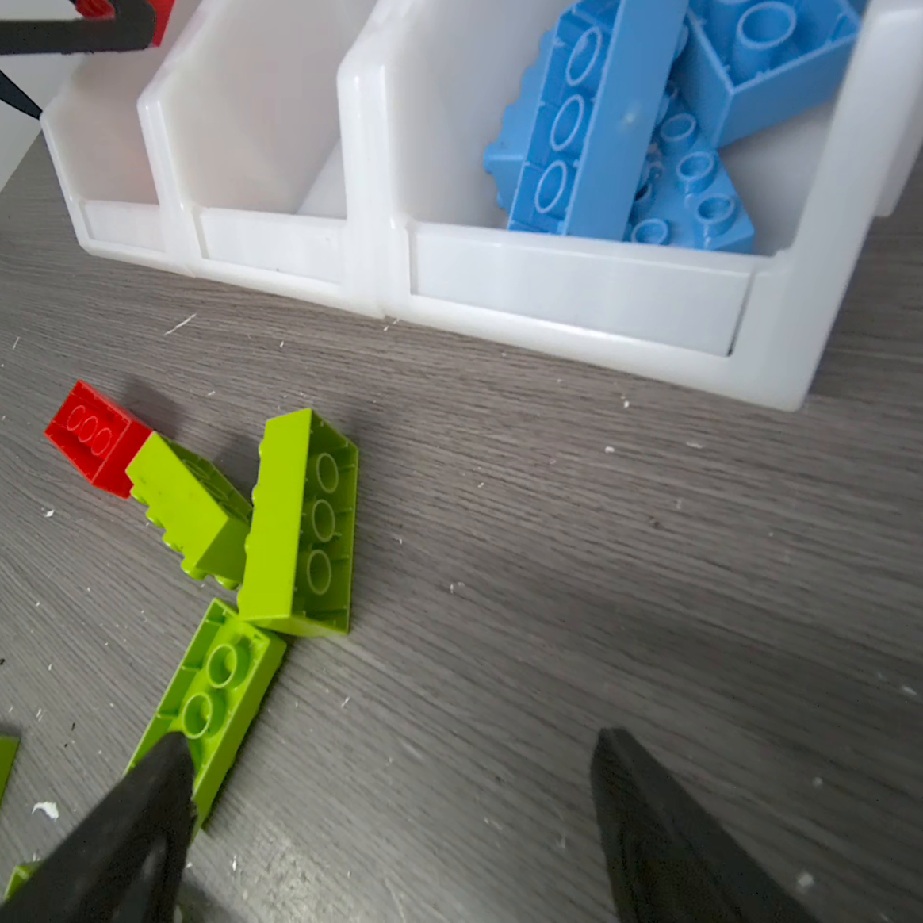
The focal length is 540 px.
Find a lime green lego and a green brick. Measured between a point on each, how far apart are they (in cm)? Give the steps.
Lime green lego: pixel (295, 597), depth ≈ 16.6 cm
Green brick: pixel (231, 660), depth ≈ 18.2 cm
Difference in the image plane ≈ 3.4 cm
Depth difference = 18.2 − 16.6 = 1.6 cm
Straight-line distance = √(difference in the image plane² + depth difference²) = √(3.4² + 1.6²) = 3.8 cm
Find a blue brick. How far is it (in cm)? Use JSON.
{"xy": [765, 55], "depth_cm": 13.7}
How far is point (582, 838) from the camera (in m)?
0.125
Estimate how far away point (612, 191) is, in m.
0.140
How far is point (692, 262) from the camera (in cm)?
11.8
